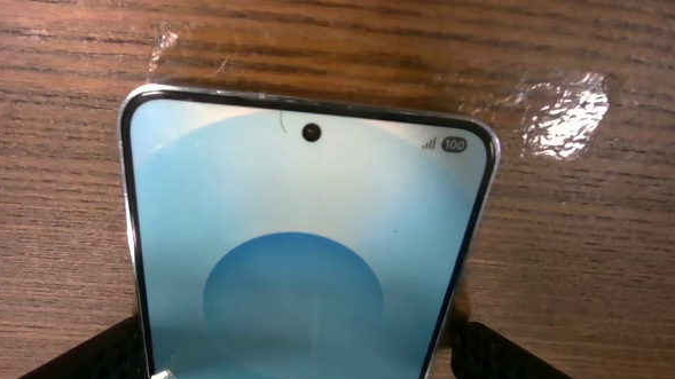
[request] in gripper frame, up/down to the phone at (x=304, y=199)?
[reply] 1.6 inches up
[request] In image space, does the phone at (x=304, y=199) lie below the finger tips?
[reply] no
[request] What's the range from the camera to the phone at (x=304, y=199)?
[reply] 2.9 inches
